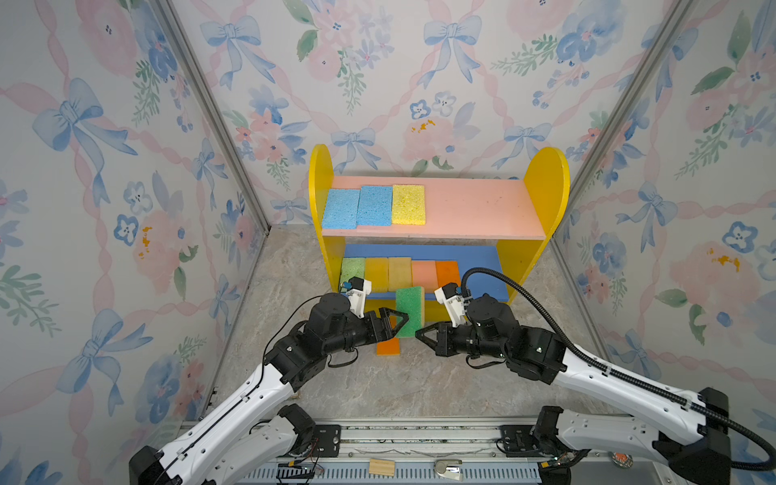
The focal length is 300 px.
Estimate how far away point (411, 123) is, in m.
0.944
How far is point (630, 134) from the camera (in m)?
0.878
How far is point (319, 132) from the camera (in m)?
0.961
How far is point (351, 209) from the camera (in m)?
0.679
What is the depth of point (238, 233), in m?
1.076
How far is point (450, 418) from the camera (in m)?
0.803
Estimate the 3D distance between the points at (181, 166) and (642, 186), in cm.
124.3
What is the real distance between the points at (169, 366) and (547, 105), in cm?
124.4
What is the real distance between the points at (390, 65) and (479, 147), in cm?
38.2
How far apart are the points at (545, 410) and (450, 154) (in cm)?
79.2
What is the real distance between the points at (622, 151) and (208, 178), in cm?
124.1
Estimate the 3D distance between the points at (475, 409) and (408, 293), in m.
0.379
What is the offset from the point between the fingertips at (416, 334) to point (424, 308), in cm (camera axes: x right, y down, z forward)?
2.0, -5.4, 2.0
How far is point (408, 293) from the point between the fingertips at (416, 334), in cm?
9.6
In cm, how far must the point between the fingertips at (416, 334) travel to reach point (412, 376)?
24.1
